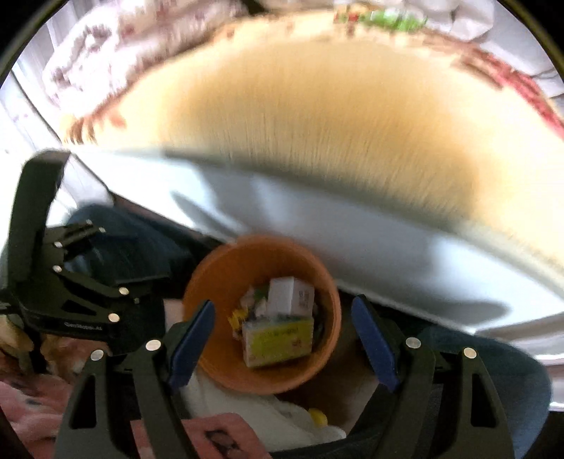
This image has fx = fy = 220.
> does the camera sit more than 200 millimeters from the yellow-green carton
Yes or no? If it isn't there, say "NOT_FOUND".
Yes.
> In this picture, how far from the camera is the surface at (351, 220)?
Close to 208 millimeters.
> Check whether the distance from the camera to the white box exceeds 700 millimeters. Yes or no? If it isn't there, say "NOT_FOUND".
No.
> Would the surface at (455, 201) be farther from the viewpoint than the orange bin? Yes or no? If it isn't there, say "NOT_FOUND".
No.
